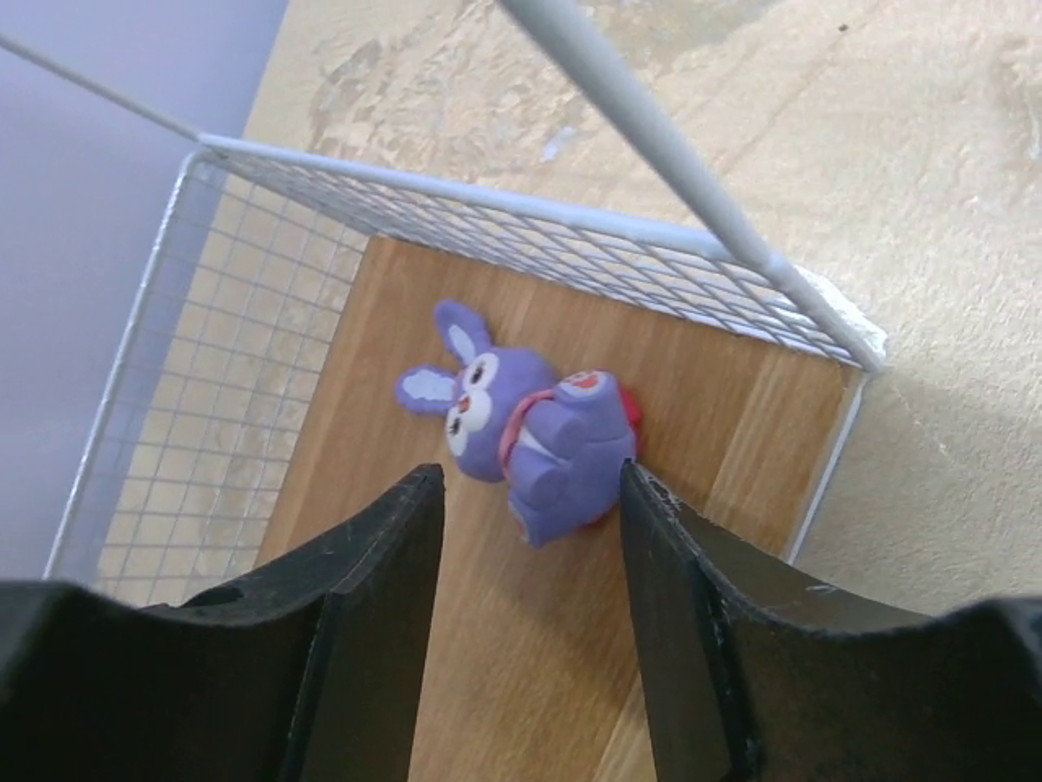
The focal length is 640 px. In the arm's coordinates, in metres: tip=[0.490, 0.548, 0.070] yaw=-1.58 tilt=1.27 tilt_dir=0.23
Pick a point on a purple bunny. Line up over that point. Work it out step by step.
Purple bunny: pixel (529, 427)
Spot straight below the gripper: (527, 478)
Gap right in the picture ≈ 0.002 m
Gap up in the picture ≈ 0.011 m
Picture right, in the arm's axes = (cos(yaw), sin(yaw)) = (cos(-1.58), sin(-1.58)) = (-0.009, -1.000)
Picture up, in the arm's axes = (-sin(yaw), cos(yaw)) = (1.000, -0.009)
Move = gap right × picture right + gap up × picture up = 0.002 × (-0.009, -1.000) + 0.011 × (1.000, -0.009) = (0.011, -0.002) m
Target = tip + move = (0.490, 0.548) + (0.011, -0.002) = (0.501, 0.546) m
Distance to move = √(0.011² + (-0.002)²) = 0.011 m
Already lined up (within 0.02 m)? 0.011 < 0.02, so yes
